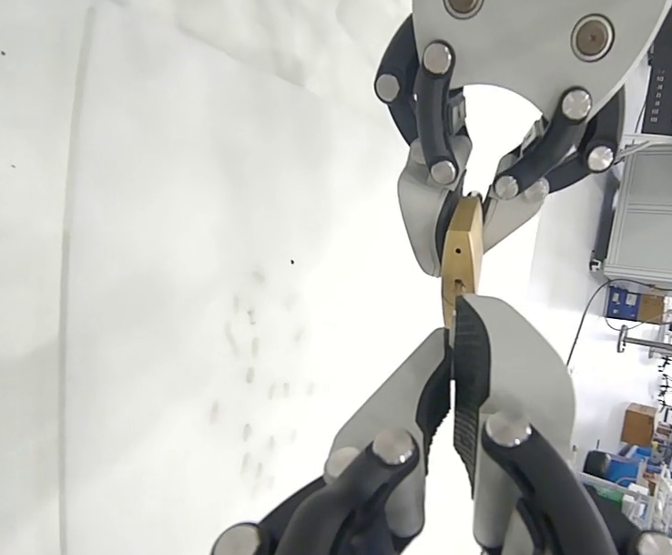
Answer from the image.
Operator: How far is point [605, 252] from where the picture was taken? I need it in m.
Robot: 2.837 m
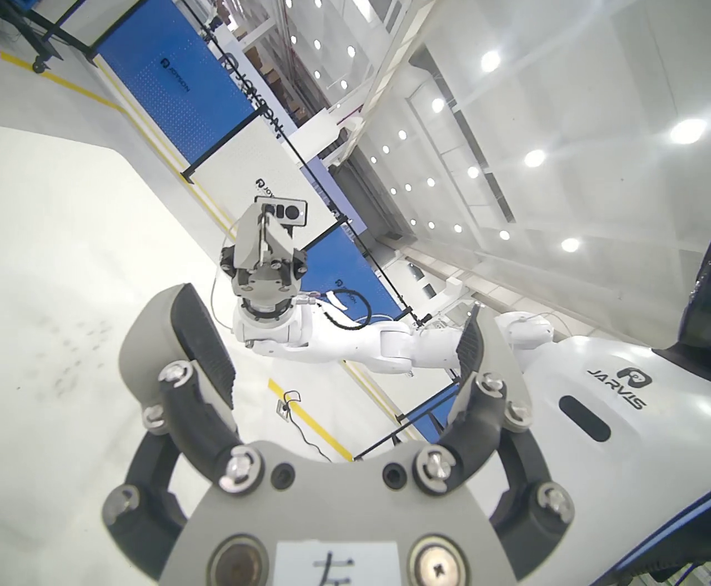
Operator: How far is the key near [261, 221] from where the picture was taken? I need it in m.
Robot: 0.221 m
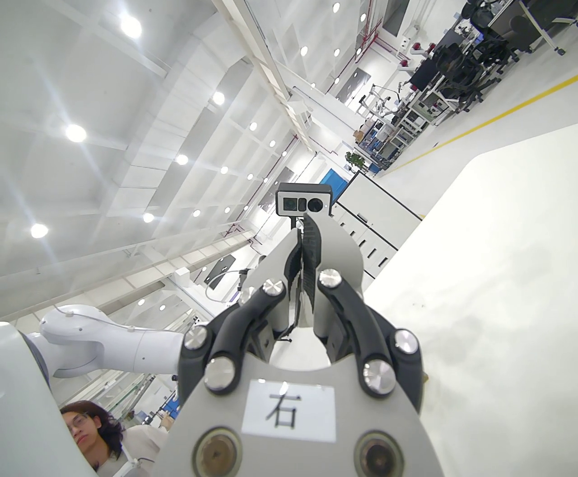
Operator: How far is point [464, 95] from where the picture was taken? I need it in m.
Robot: 3.557 m
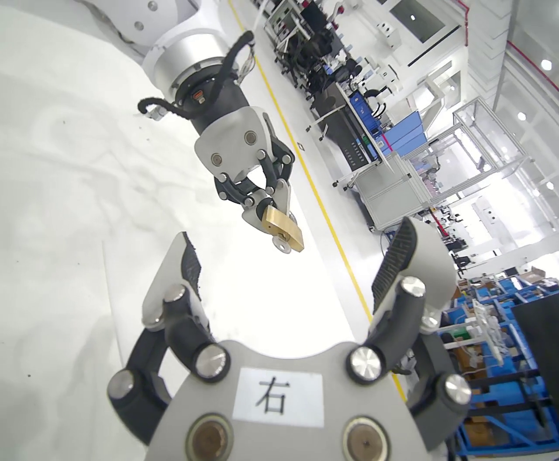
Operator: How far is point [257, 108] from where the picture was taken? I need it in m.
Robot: 0.175 m
